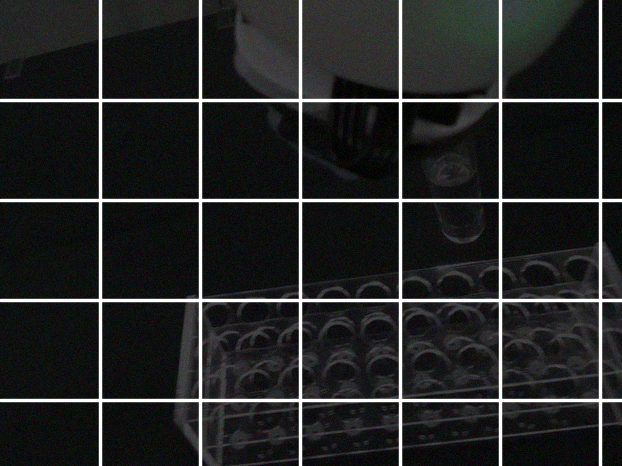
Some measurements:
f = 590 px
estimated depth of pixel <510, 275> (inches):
16.2
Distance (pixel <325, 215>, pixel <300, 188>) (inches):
1.6
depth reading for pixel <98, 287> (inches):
18.6
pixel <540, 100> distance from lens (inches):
21.3
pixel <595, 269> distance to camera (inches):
14.5
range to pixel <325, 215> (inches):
19.2
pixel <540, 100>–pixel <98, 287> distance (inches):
16.4
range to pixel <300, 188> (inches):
20.2
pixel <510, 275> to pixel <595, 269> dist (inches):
2.3
